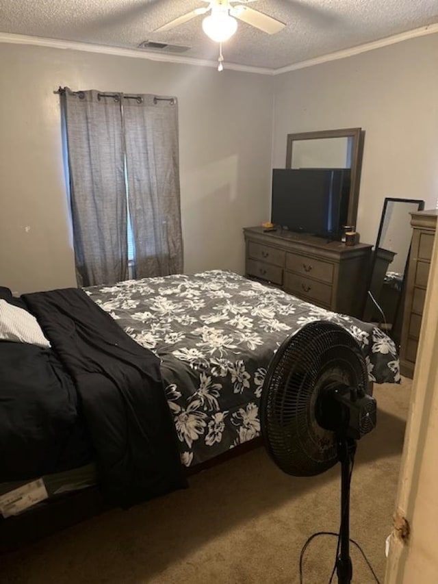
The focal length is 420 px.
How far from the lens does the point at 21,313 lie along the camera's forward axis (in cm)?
223

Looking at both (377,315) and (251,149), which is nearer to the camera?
(377,315)

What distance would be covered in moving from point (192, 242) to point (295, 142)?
1471 millimetres

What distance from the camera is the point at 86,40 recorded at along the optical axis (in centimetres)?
339

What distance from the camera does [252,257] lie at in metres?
4.58

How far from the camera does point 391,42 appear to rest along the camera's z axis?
329 cm

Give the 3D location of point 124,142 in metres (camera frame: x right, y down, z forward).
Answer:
(-0.84, -1.33, 3.71)

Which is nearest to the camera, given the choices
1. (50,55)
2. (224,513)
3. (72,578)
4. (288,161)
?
(72,578)

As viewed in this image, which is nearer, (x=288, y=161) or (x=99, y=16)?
(x=99, y=16)

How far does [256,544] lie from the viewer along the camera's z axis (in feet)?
5.80

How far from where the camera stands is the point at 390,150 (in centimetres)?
347

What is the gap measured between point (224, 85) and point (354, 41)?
1320mm

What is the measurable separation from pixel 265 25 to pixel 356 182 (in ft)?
5.55

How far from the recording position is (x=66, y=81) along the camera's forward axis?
3.46 metres

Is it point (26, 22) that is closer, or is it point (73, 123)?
point (26, 22)

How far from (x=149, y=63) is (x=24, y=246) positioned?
1.97m

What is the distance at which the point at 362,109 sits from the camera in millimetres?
3627

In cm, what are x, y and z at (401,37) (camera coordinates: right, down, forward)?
(140, -195, 321)

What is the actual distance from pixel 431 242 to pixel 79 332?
230cm

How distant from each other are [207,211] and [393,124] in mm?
1914

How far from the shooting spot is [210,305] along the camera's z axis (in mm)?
2713

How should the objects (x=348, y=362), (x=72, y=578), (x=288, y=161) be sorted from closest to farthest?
(x=348, y=362)
(x=72, y=578)
(x=288, y=161)

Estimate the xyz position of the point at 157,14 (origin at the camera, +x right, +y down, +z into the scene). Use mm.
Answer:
(-404, -1830, 2764)
